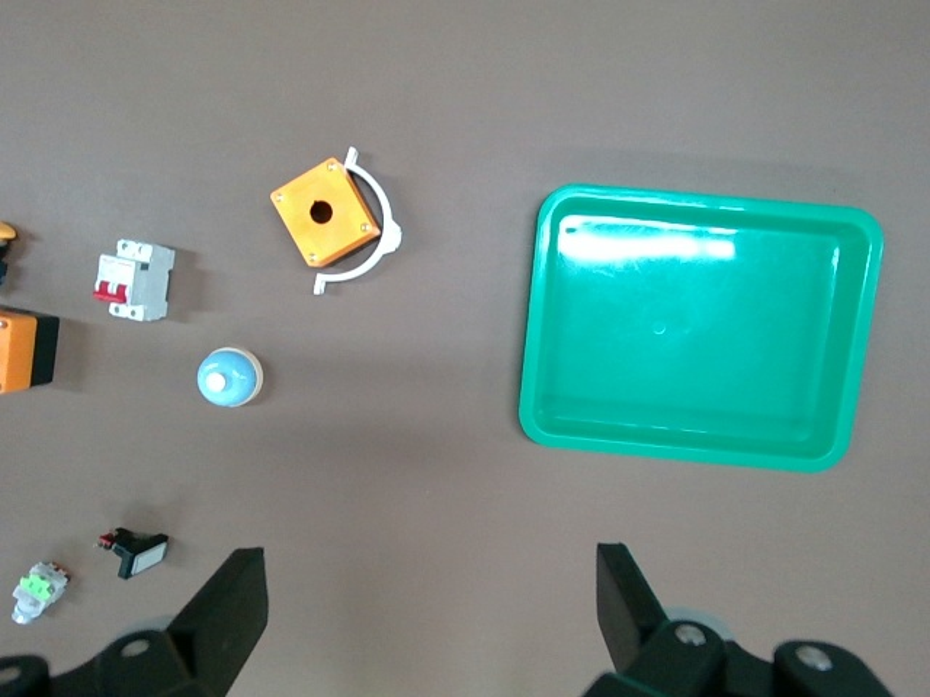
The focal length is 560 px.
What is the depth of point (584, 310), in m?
0.58
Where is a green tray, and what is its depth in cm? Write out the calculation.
Position in the image: (699, 323)
Opposite edges: (530, 311), (867, 343)
Span in the image = √((867 - 530)² + (343 - 311)²) = 339 px
True span ≈ 32.7 cm
Distance = focal length · true span / span in the image = 560 · 32.7 / 339 = 54.0 cm
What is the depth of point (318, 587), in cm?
64.1
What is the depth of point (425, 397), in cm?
60.6
